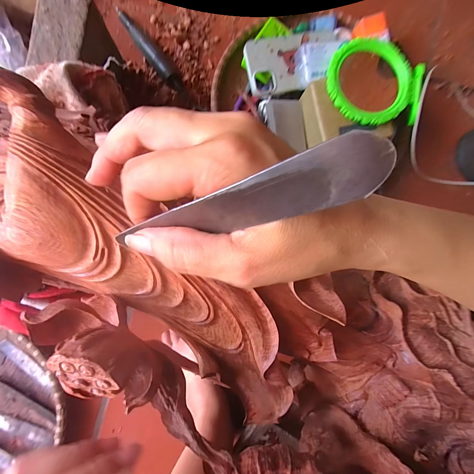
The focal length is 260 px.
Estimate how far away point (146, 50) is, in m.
0.416
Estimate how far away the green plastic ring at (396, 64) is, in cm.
38.5
